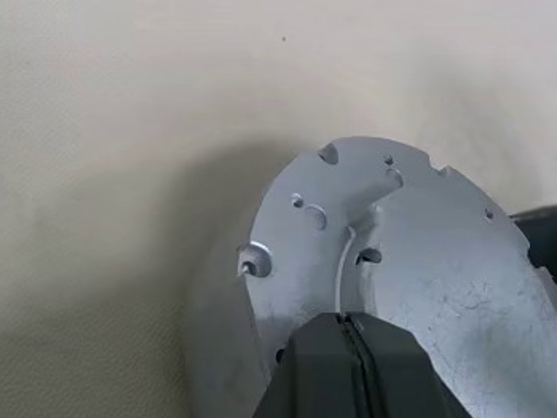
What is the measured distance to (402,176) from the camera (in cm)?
13.7

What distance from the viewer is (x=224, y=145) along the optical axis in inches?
6.27

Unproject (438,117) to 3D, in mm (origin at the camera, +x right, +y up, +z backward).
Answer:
(55, 31, -221)

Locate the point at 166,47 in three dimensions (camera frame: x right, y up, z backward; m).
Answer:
(-0.028, 0.040, -0.163)

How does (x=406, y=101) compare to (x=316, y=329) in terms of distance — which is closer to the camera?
(x=316, y=329)

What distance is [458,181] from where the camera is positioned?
145 mm

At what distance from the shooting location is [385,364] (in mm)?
73

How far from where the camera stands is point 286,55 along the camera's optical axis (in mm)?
189

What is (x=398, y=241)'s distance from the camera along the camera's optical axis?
4.86 inches

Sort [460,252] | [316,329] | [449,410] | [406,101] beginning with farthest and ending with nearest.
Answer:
[406,101] > [460,252] > [316,329] > [449,410]

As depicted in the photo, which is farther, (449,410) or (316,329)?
(316,329)

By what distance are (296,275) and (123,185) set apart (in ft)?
0.162

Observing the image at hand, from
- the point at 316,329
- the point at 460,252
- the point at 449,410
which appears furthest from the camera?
the point at 460,252

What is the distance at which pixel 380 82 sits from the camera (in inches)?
8.27

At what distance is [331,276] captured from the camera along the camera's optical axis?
0.367ft

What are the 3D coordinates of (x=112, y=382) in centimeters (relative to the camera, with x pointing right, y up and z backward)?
(-3.1, -3.3, -11.6)

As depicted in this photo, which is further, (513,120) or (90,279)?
(513,120)

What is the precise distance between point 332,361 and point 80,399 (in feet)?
0.190

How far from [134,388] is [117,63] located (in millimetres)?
76

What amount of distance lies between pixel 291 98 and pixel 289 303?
91mm

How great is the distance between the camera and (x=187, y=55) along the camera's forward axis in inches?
6.52

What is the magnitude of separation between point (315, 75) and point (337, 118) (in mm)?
14
